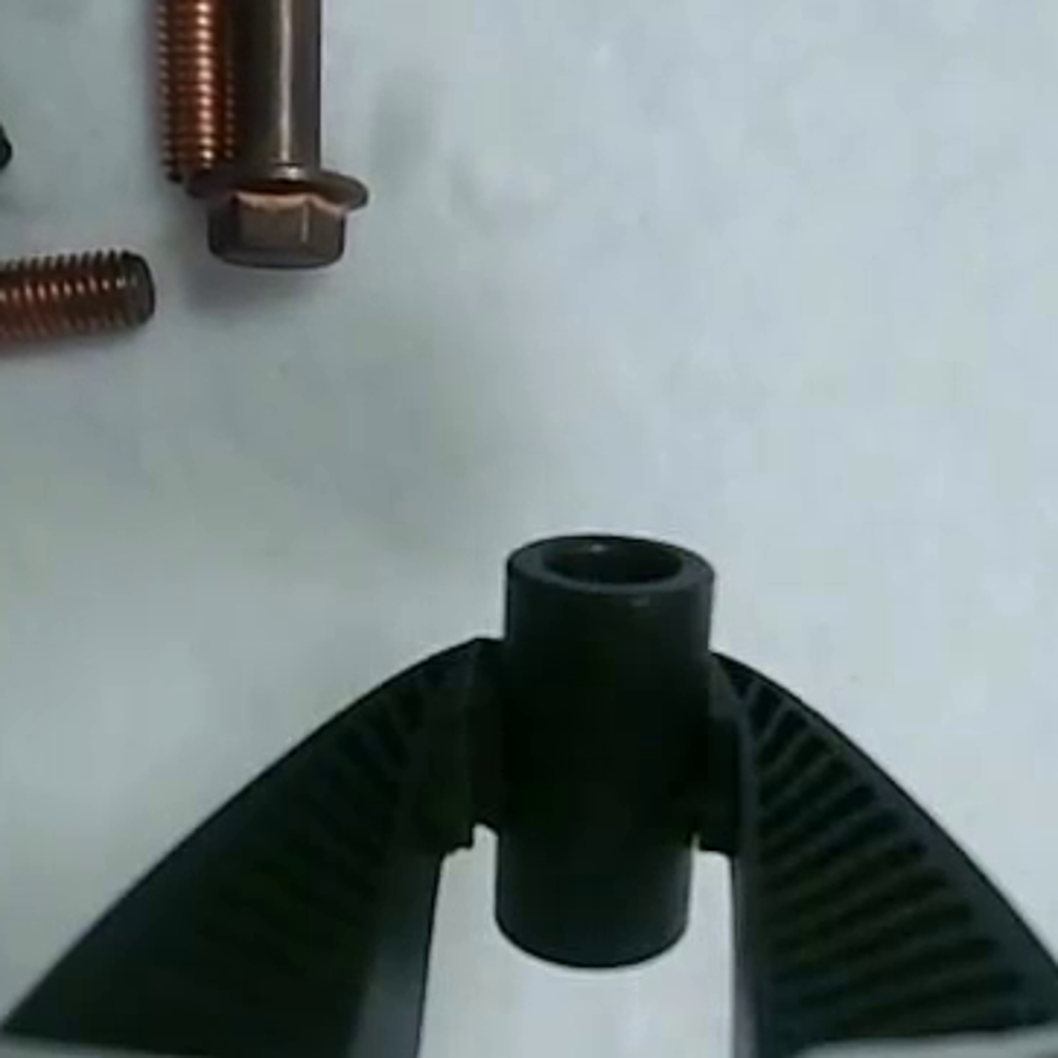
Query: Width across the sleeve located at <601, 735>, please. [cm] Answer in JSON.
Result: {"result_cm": 2.0}
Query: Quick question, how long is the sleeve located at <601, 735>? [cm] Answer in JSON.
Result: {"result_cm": 4.2}
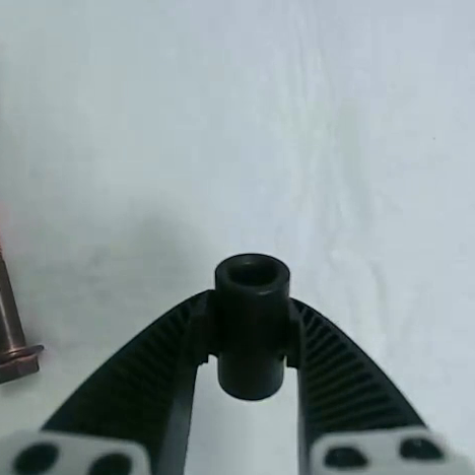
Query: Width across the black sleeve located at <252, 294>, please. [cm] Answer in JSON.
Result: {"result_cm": 2.4}
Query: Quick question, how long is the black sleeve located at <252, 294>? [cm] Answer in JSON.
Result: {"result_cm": 4.3}
